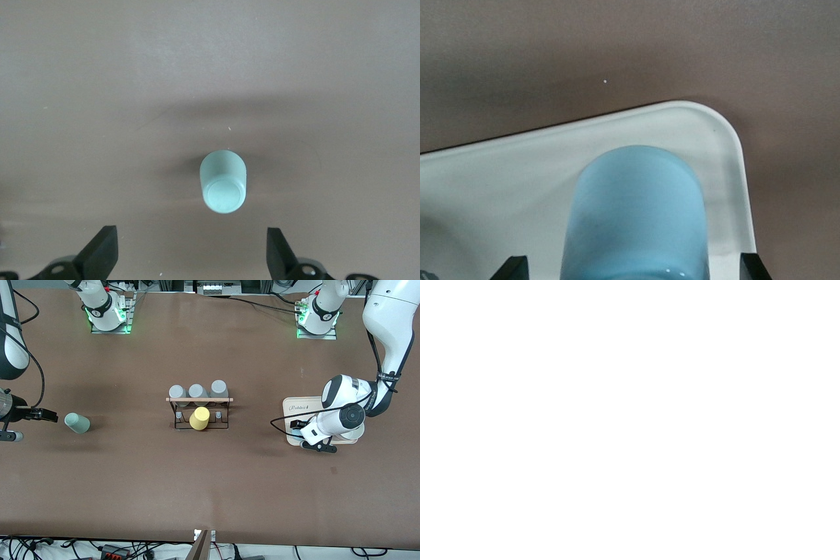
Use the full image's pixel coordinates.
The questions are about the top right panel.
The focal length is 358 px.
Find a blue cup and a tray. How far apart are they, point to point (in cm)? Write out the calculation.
Blue cup: pixel (635, 247), depth ≈ 12.3 cm
Tray: pixel (482, 197), depth ≈ 19.8 cm
Difference in the image plane ≈ 9.0 cm
Depth difference = 19.8 − 12.3 = 7.5 cm
Total distance = √(difference in the image plane² + depth difference²) = √(9.0² + 7.5²) = 11.7 cm
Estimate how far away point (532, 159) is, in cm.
19.4
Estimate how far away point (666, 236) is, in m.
0.133
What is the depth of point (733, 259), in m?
0.219
